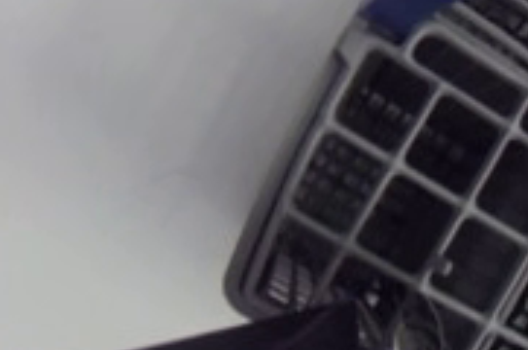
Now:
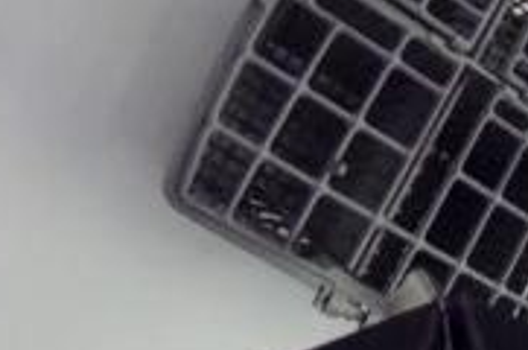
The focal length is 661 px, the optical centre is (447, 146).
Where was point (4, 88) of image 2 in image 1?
[59, 128]
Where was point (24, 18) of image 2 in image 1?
[83, 53]
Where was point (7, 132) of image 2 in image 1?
[62, 176]
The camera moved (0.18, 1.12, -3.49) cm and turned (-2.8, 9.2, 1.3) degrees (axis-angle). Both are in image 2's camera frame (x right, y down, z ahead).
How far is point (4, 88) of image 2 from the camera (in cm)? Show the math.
Same point in image 1: (59, 128)
Lens distortion: too large to triangulate
Estimated depth ≈ 23.5 cm
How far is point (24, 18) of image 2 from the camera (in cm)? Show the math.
Same point in image 1: (83, 53)
Lens distortion: too large to triangulate
Estimated depth ≈ 23.8 cm
